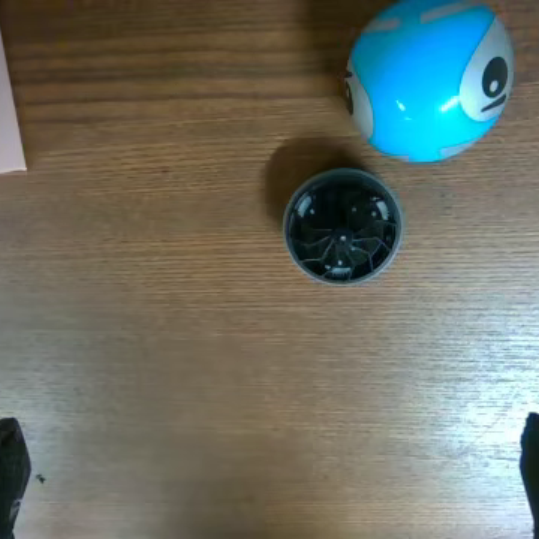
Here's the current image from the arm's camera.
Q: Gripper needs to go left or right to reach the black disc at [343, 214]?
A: Right
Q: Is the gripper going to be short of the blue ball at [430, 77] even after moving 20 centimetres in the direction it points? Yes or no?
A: No
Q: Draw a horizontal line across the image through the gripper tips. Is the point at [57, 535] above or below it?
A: Below
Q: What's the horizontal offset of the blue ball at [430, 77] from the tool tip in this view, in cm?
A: 5.6 centimetres right
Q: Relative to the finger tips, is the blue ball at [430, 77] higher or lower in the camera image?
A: Higher
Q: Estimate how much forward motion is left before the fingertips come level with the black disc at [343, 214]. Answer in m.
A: 0.129 metres
